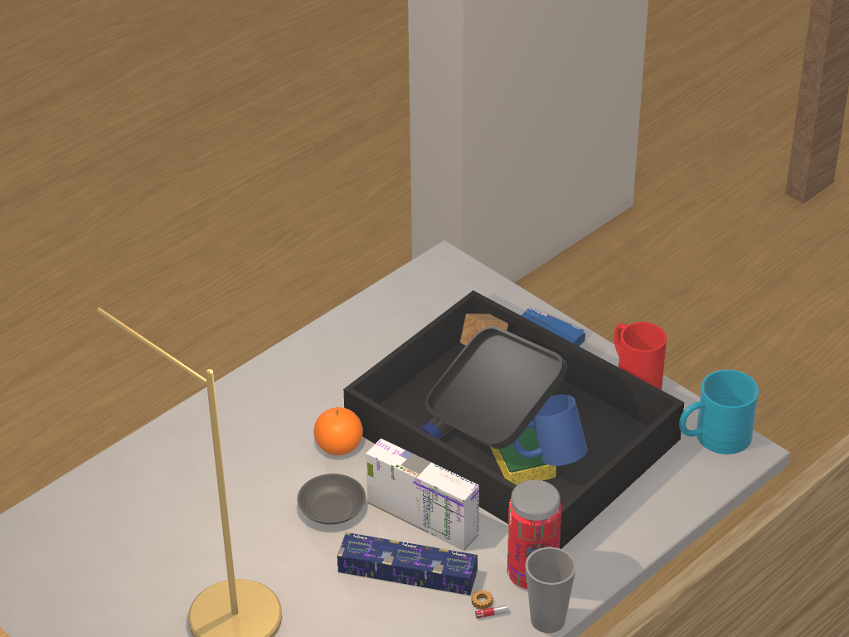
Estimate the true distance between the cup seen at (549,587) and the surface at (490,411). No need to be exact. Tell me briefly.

roughly 0.4 m

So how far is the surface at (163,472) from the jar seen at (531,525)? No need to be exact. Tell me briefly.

0.6 m or so.

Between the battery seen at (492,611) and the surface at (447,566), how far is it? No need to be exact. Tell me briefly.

Approximately 0.1 m.

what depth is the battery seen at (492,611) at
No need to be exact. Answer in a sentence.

That's 2.6 m.

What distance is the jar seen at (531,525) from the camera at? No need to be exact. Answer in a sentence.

That's 2.6 m.

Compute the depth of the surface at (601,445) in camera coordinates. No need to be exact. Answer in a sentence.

The depth is 2.9 m.

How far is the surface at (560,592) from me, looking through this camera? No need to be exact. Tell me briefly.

Maybe 2.6 m.

